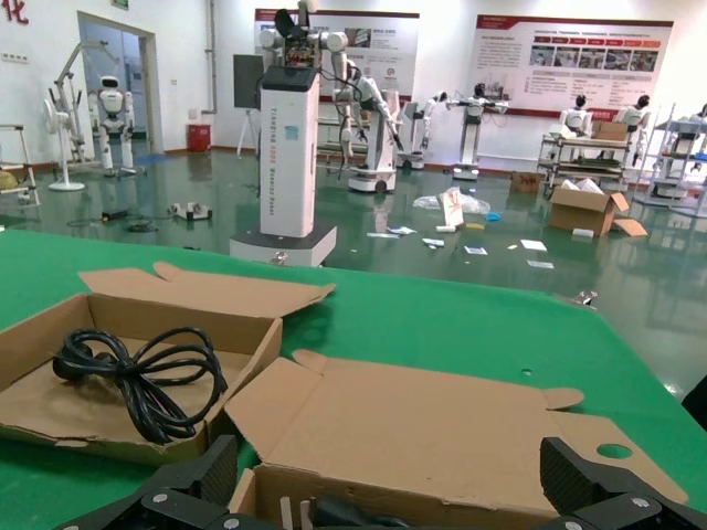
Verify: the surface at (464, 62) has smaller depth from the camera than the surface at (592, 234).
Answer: no
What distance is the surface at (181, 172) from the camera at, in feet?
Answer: 19.7
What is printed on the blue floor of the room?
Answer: The floor is actually green, not blue, and no printing is plain to see on it.
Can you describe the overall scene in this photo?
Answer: A table with a green covering stands in the foreground with open cardboard boxes on it, and dark gripper parts show at the bottom edge. Behind it is a bright room with a shiny green floor, several white robots, and large posters on the wall. Some papers and packaging are scattered on the floor.
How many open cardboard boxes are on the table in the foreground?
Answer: There are two open cardboard boxes on the table.
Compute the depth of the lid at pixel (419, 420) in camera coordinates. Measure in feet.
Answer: 1.2
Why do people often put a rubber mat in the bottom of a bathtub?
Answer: It gives their feet grip so they are less likely to slip.
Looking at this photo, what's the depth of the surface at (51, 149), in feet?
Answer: 16.8
